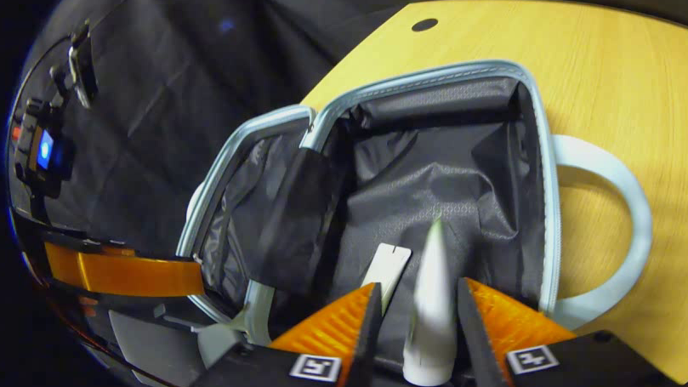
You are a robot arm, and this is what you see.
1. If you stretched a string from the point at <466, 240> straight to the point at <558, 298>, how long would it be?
~0.099 m
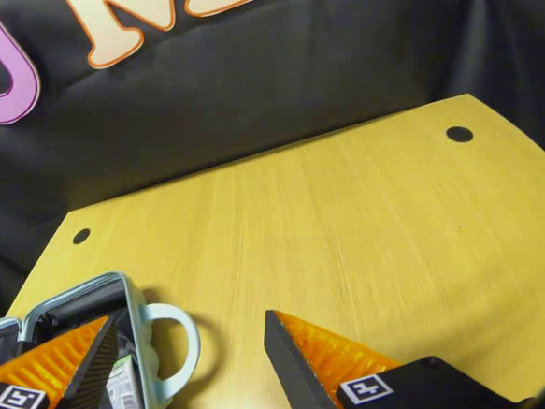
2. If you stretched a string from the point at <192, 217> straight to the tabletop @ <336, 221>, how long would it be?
~0.269 m
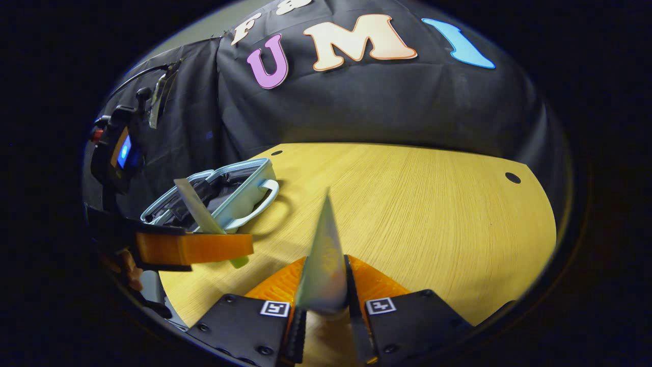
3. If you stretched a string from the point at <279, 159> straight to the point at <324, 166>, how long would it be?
~0.228 m
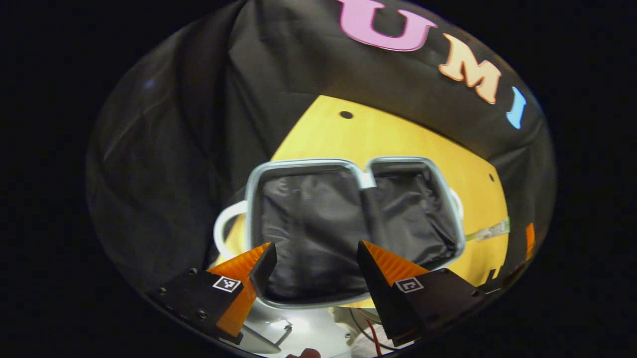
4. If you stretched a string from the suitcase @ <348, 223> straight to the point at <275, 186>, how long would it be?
~0.167 m
